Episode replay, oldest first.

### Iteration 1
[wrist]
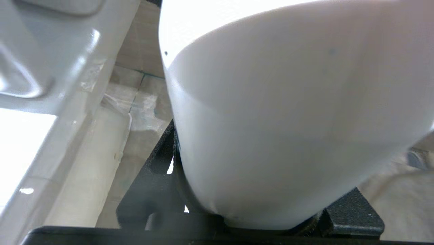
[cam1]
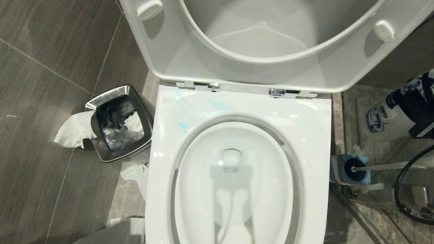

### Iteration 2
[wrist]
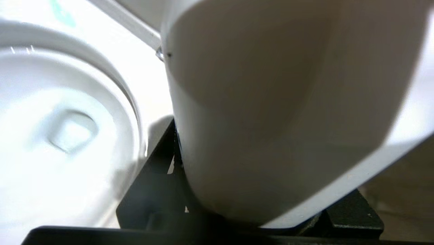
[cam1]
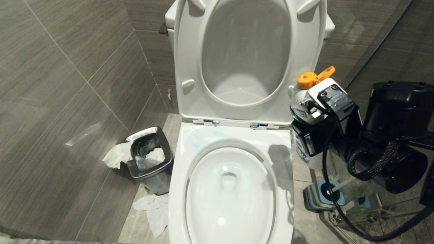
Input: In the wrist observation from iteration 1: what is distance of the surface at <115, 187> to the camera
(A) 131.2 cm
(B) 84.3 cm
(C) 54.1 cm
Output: (C)
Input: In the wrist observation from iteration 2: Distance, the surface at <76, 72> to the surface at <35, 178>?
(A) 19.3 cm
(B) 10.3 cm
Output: (A)
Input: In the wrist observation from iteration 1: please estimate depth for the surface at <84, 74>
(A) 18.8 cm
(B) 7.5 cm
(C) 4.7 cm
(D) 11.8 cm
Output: (A)
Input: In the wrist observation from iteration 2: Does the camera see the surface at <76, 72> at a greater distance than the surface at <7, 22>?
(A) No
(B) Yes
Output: (B)
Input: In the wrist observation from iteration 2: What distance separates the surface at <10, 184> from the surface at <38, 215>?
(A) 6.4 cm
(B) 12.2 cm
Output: (A)
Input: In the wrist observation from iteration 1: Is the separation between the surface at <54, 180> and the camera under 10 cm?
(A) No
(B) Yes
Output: (A)
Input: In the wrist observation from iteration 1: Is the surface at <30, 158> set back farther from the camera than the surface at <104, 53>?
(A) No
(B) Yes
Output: (A)
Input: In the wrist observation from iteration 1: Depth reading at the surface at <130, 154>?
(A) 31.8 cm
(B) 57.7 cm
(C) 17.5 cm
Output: (B)
